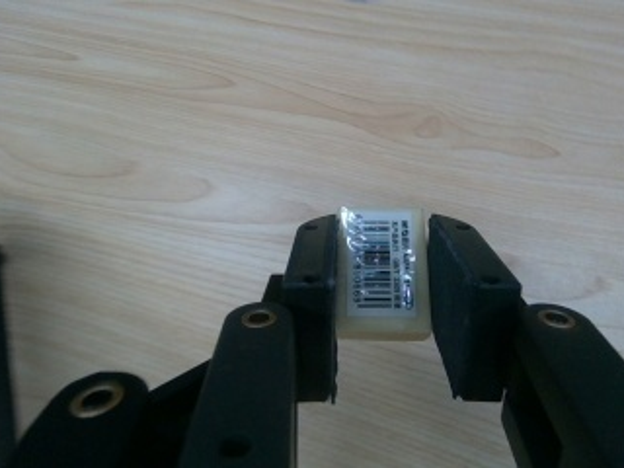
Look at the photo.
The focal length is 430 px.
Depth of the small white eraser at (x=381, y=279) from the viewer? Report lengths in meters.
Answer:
~0.101 m
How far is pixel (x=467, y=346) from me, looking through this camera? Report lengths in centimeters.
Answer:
~7.6 cm
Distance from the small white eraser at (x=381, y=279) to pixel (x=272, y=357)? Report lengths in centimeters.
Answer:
~4.4 cm
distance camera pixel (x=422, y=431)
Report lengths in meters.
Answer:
~0.140 m
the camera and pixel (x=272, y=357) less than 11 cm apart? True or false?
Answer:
true
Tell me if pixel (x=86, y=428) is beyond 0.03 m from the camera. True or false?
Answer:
true
